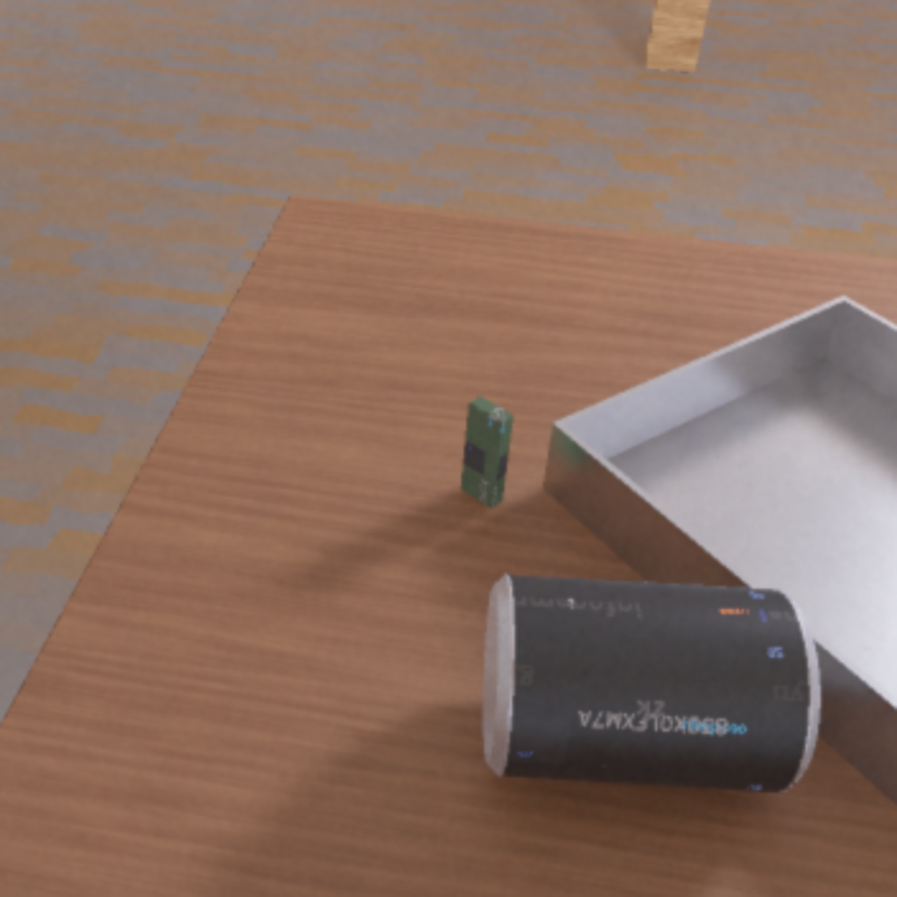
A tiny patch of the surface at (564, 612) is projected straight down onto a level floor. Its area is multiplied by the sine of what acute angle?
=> 90 deg
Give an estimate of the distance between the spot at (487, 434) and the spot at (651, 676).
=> 16.3 cm
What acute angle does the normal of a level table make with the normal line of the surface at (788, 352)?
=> 90 deg
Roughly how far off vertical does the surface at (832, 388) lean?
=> 90 deg
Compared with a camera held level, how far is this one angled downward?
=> 41 deg
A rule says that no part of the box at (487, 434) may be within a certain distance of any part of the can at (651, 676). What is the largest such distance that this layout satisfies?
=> 9.0 cm
